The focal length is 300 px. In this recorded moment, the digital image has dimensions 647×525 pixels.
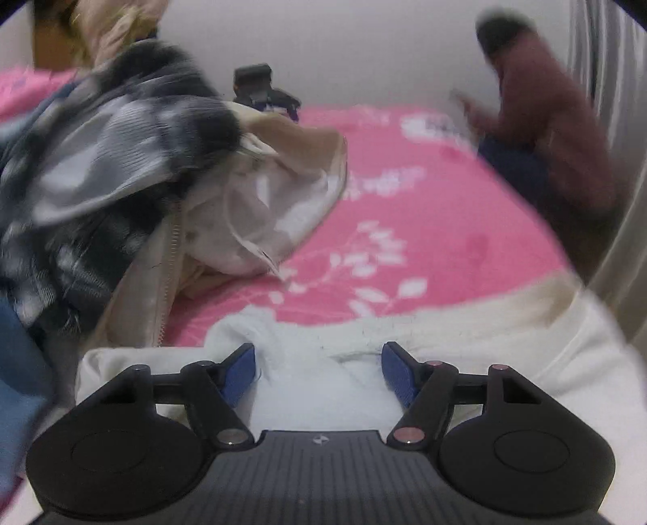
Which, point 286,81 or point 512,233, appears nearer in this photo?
point 512,233

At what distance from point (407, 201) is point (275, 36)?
1.355 metres

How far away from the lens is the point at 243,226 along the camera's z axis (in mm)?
207

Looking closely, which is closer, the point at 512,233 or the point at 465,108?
the point at 512,233

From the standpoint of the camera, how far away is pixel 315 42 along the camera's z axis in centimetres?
107.0

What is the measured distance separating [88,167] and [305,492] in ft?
0.586

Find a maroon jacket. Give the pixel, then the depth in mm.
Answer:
(545, 133), 626 mm

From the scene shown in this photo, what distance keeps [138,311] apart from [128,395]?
11.2cm

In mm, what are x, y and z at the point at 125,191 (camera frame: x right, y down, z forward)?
(-107, -47, 134)

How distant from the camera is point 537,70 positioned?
0.522m

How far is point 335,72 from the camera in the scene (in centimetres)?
115.6

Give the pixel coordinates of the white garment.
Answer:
[323, 387]

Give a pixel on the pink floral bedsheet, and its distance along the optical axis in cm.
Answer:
(404, 210), 26.1 cm

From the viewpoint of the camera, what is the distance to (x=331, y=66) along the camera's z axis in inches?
44.93

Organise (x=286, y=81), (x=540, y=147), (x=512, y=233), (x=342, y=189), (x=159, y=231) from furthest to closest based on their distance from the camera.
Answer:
1. (x=286, y=81)
2. (x=540, y=147)
3. (x=342, y=189)
4. (x=512, y=233)
5. (x=159, y=231)

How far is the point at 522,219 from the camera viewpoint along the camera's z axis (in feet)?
0.846

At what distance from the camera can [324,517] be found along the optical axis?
0.034m

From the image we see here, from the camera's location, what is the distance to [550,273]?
0.194 metres

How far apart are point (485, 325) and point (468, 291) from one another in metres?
0.046

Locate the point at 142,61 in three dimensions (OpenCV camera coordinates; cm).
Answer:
(-13.2, -16.0, 14.8)
